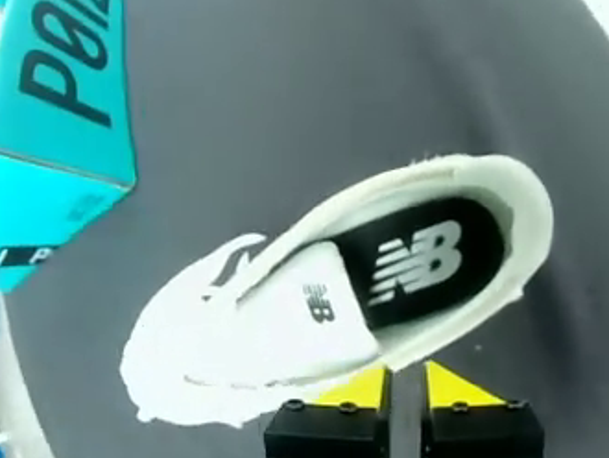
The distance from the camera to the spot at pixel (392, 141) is 9.8 inches.
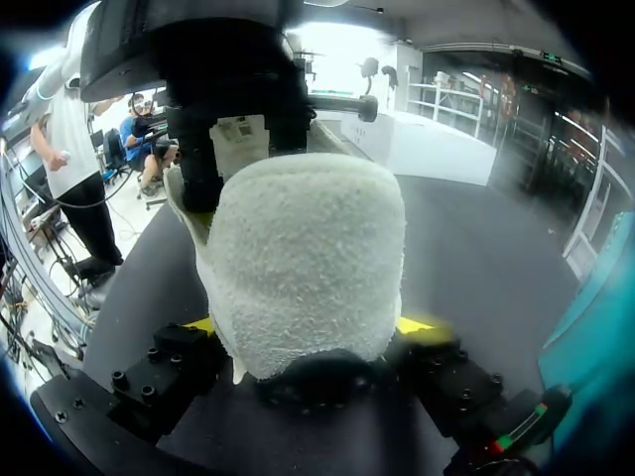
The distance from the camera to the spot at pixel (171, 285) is 5.9 inches.
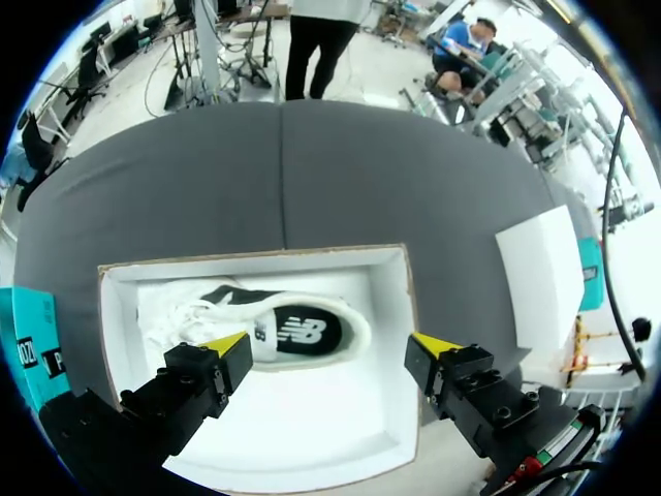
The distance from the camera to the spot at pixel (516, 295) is 14.8 inches.
